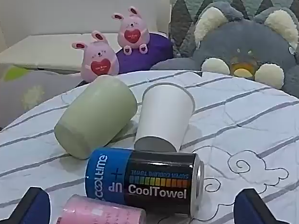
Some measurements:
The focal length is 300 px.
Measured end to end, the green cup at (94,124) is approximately 12.0 cm.
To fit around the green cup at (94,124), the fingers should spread 7.2 cm.
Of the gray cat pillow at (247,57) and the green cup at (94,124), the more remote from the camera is the gray cat pillow.
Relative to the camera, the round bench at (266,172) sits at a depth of 31.4 cm.
